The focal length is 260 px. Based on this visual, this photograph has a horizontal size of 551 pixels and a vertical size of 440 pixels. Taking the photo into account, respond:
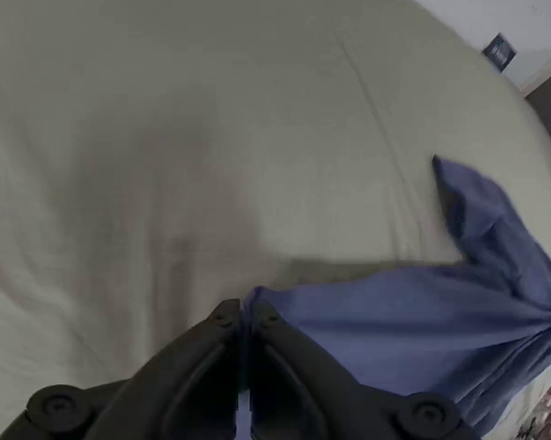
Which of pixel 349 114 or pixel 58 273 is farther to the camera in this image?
pixel 349 114

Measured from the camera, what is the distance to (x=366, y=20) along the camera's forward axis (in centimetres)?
34.1

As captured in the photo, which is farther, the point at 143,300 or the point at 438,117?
the point at 438,117

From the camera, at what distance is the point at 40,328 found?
0.114 meters

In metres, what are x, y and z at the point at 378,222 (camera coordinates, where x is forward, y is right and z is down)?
(0.219, 0.090, 0.003)

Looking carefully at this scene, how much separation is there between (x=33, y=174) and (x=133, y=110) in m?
0.092

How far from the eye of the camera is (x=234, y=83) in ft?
0.670

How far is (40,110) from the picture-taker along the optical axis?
0.138 metres

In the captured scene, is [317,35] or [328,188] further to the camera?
[317,35]

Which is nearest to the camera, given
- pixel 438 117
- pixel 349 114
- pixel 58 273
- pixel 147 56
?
pixel 58 273

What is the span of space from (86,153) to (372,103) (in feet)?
0.920

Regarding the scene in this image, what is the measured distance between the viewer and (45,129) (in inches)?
5.42

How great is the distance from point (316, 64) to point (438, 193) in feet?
0.645

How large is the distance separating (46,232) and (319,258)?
19.3cm

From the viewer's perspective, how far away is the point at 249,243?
0.579ft

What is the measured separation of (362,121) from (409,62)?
0.224m

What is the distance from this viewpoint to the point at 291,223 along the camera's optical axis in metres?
0.190

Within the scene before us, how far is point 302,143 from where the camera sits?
21.1 cm

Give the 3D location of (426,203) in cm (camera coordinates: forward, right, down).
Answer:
(24.9, 16.0, -1.4)

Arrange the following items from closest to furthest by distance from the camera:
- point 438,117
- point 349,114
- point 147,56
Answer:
1. point 147,56
2. point 349,114
3. point 438,117

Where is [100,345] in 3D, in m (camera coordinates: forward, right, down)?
(0.128, -0.106, 0.082)

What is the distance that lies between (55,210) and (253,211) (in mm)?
139

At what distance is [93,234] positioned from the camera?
0.141 m
